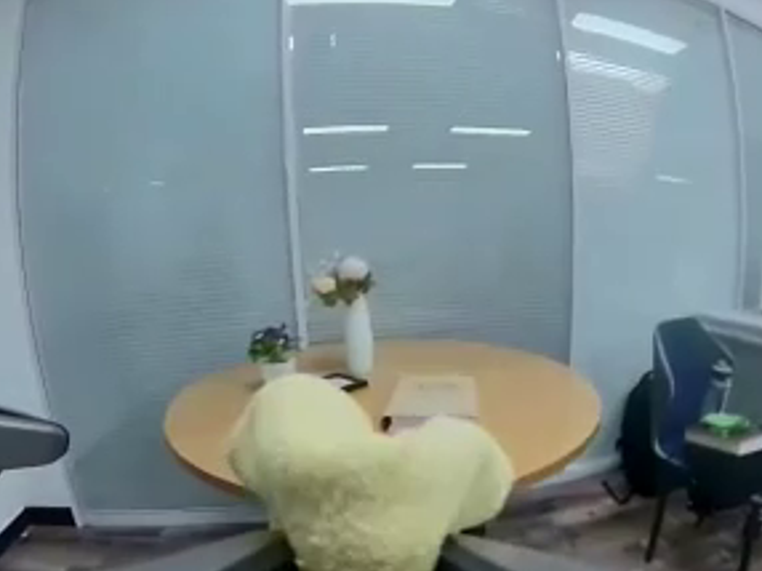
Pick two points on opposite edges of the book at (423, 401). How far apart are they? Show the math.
Actual size ~ 15.6 cm
Endpoints: (390, 401), (478, 401)
Apparent size = 478 - 390 = 88 px
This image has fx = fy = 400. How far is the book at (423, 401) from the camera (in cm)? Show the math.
Distance from the camera = focal length * actual size / apparent size = 400 * 15.6 / 88 = 70.9 cm
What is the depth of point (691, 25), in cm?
144.1
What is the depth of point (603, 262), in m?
1.575
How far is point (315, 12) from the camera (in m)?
1.230
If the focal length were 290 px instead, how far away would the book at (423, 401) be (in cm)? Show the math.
Distance from the camera = focal length * actual size / apparent size = 290 * 15.6 / 88 = 51.4 cm
